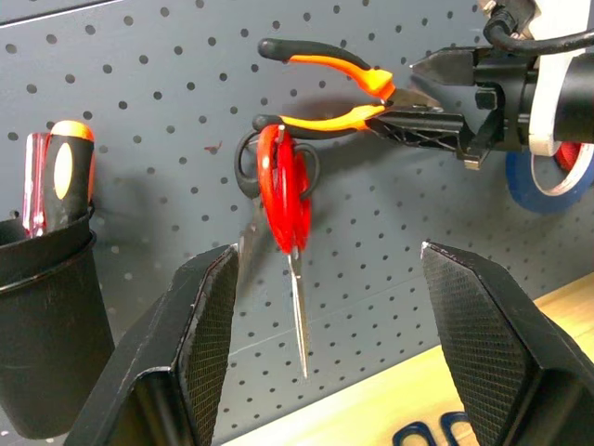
How far is pixel (347,345) from where the picture was taken in cm? No need to be exact. Just the number. 38
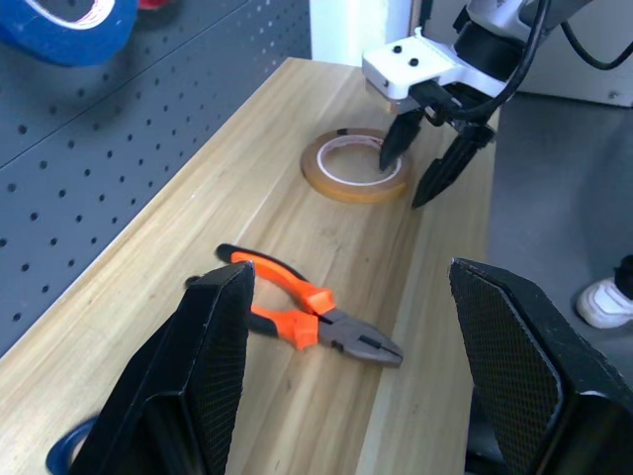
How far is pixel (451,199) from where the picture was taken in cm? No need to be exact. Just the number. 34
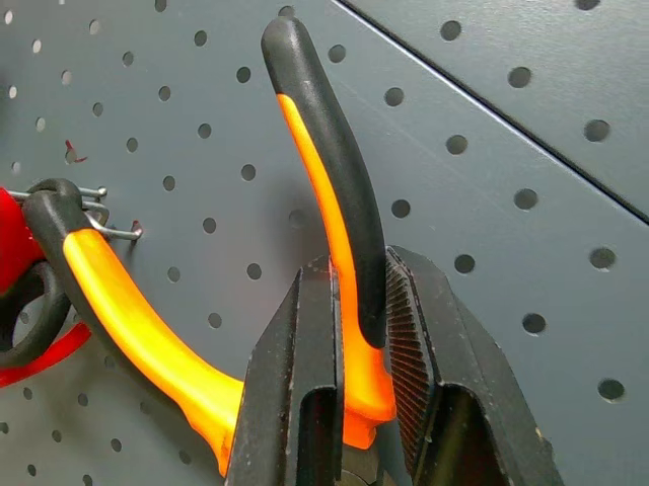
How far is pixel (343,162) from where the picture was taken in cm? No need to be exact. Just the number. 8
